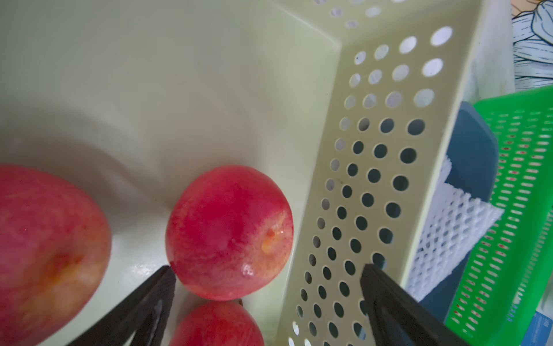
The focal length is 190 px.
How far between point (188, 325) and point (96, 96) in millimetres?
130

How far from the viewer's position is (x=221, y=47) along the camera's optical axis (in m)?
0.11

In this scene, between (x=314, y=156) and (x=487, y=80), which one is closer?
(x=314, y=156)

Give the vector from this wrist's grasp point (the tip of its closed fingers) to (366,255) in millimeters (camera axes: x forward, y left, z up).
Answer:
(23, -59, 0)

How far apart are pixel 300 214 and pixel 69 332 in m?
0.16

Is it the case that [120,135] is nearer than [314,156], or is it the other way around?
[120,135]

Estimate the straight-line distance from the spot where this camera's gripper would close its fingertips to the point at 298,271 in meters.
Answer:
0.08

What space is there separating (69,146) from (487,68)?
49.1 centimetres

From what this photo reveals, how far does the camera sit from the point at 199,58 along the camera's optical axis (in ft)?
0.36

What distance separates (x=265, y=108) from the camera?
0.439 feet

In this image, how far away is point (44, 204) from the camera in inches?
2.49

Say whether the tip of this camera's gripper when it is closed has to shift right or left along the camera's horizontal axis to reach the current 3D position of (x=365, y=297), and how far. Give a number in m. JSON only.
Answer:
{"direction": "right", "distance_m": 0.046}

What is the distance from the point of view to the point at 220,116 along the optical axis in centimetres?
12.2

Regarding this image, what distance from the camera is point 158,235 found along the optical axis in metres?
0.12

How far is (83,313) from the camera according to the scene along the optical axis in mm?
109

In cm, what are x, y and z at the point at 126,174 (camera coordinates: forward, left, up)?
(10.5, 7.8, -0.3)

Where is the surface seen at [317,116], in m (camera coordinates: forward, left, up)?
(0.155, -0.037, 0.038)

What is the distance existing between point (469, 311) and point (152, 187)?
315mm

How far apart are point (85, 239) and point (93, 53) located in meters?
0.08

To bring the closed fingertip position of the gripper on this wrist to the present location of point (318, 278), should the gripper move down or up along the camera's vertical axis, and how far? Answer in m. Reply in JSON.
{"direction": "down", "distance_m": 0.028}

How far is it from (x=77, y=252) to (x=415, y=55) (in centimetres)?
17.6

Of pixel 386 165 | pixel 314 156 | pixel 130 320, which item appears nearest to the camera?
pixel 130 320

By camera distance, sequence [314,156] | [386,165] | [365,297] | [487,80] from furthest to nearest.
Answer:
[487,80]
[314,156]
[386,165]
[365,297]

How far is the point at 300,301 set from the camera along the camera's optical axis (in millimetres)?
159

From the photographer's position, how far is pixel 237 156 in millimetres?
132

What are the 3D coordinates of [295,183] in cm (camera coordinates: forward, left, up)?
(15.8, -2.0, -1.2)

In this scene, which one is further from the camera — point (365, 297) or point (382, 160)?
point (382, 160)
